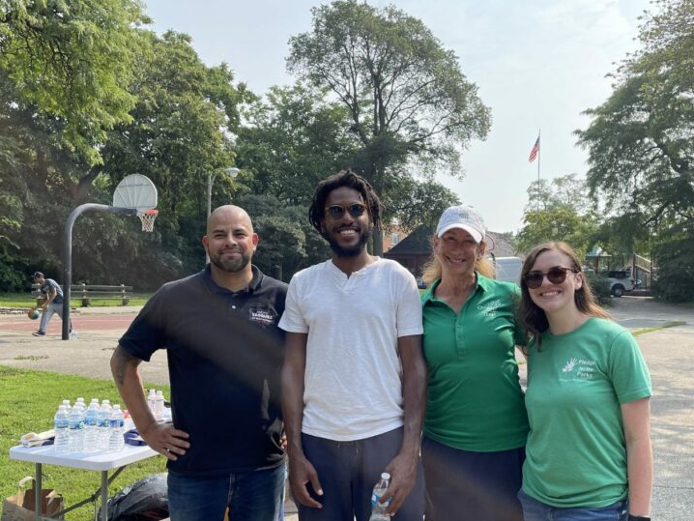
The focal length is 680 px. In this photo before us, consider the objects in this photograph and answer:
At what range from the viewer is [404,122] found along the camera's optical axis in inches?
1985

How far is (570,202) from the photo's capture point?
58632mm

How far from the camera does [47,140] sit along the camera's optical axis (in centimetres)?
3659

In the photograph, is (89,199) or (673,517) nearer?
(673,517)

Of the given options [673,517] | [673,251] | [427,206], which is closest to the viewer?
[673,517]

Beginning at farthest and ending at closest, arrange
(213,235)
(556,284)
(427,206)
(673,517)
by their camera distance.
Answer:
(427,206), (673,517), (213,235), (556,284)

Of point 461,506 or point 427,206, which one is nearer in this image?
point 461,506

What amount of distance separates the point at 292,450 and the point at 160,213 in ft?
130

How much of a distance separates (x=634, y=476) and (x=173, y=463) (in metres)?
1.75

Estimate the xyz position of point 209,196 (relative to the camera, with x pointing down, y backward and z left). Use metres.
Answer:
(-2.57, -27.86, 5.57)

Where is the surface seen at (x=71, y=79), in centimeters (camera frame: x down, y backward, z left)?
(-407, -1579, 623)

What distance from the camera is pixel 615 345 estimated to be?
2.23 meters

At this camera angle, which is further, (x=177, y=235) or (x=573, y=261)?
(x=177, y=235)

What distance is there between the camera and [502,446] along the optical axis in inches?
100

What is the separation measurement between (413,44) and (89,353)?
40.4 metres

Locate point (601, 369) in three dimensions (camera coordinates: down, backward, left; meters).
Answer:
(0.37, -2.22, -0.85)

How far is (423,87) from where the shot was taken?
5011 cm

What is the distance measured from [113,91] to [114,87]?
0.36ft

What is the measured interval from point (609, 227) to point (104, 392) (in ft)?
125

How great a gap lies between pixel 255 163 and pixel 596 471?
45.3 meters

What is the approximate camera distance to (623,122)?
139 feet

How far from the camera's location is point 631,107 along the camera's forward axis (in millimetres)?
41950

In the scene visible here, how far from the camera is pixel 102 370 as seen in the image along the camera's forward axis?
1154 cm
